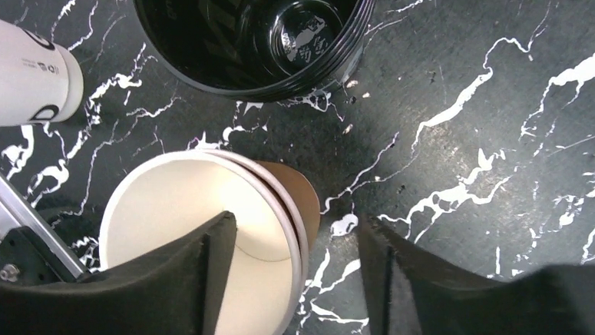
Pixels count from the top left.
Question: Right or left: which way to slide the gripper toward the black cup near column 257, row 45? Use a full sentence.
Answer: To reach the black cup near column 257, row 45, the hand has to go left.

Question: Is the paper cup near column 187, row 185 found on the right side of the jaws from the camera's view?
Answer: No.

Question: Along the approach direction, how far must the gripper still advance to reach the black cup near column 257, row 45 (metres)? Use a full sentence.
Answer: The forward offset of the black cup near column 257, row 45 from the gripper's fingertips along the tool axis is 0.103 metres.

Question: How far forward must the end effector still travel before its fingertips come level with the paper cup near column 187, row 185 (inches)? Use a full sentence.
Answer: In the pointing direction, the distance still to close between the jaws and the paper cup near column 187, row 185 is 0.8 inches.

